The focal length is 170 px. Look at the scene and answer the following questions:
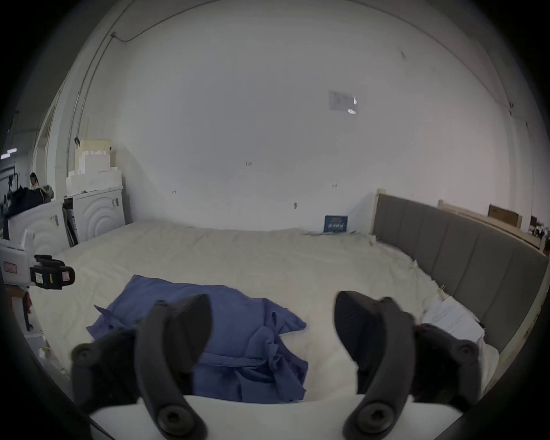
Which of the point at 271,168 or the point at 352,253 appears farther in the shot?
the point at 271,168

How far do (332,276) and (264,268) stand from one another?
283mm

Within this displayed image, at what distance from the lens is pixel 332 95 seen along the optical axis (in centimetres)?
96.5

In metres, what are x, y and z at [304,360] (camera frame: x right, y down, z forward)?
(0.068, 0.321, 0.285)

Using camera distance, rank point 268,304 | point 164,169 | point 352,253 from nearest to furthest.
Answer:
1. point 268,304
2. point 352,253
3. point 164,169

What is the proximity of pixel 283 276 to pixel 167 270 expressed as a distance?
484 millimetres

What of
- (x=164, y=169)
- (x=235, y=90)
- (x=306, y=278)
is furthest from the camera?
(x=164, y=169)

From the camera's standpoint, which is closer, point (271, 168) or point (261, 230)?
point (271, 168)

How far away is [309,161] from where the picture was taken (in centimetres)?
110.7

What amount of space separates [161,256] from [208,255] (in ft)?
0.820

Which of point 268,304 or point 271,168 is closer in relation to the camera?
point 268,304

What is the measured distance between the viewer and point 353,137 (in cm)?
104.1

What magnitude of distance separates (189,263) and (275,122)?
1.042m

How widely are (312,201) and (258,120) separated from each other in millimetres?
712

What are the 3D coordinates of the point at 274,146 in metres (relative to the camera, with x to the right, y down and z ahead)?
(-0.004, -0.522, 1.092)

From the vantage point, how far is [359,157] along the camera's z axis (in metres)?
1.076

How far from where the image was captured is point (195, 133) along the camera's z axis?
1.083 metres

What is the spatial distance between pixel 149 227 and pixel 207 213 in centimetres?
51.5

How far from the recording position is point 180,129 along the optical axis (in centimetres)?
107.2

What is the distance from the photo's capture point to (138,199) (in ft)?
4.067

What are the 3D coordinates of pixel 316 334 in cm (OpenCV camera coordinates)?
(10.9, 30.0, 35.5)

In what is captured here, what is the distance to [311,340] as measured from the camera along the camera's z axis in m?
0.337

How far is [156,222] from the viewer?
47.45 inches
